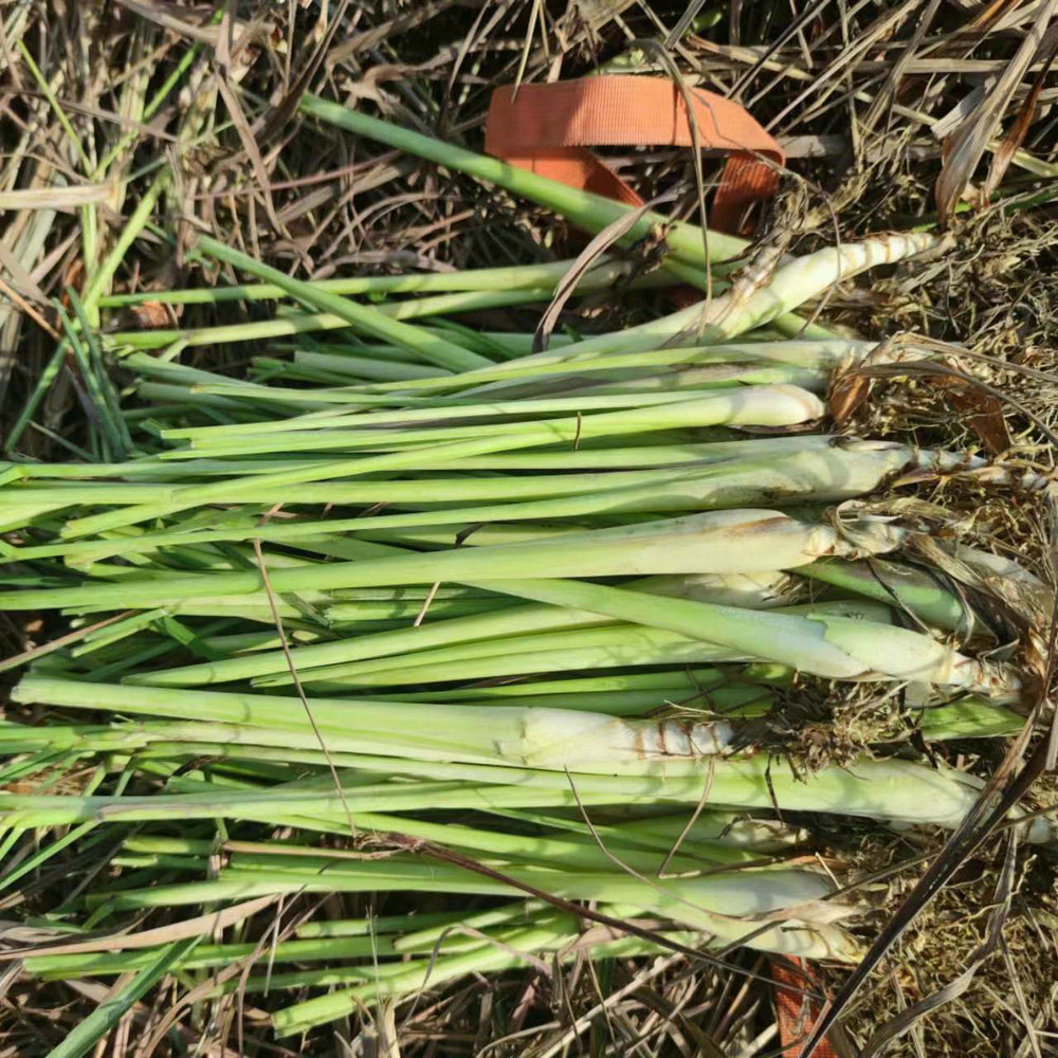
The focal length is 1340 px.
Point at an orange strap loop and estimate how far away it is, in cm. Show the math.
Position in the image: (628, 122)
Opposite edges: (489, 113), (783, 158)
Size in pixels = sqrt((783 - 489)^2 + (158 - 113)^2) = 297 px
Actual size ≈ 12.0 cm
Depth = focal length * actual size / size in pixels = 1340 * 12.0 / 297 = 54.1 cm
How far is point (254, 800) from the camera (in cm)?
49.6
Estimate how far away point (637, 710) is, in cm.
48.9
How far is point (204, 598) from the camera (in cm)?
50.4
